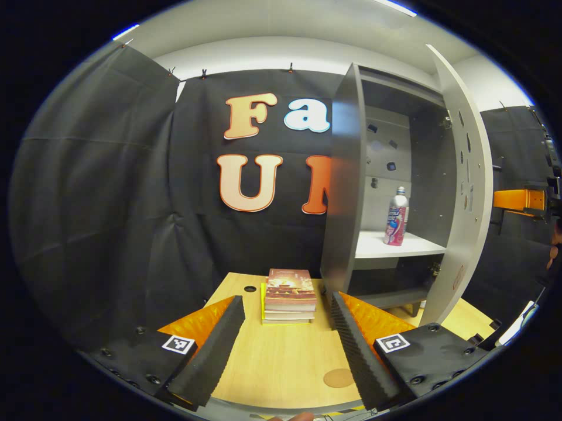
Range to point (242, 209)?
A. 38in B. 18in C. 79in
A. 38in
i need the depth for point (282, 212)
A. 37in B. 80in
A. 37in
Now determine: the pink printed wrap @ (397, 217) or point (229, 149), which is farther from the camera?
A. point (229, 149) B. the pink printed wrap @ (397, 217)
A. point (229, 149)
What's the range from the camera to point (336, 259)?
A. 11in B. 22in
B. 22in
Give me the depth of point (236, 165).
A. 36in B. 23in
A. 36in
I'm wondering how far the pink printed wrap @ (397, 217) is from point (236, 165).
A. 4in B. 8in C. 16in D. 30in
D. 30in
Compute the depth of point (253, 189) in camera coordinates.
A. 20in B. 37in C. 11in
B. 37in
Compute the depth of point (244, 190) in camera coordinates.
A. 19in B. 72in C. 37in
C. 37in
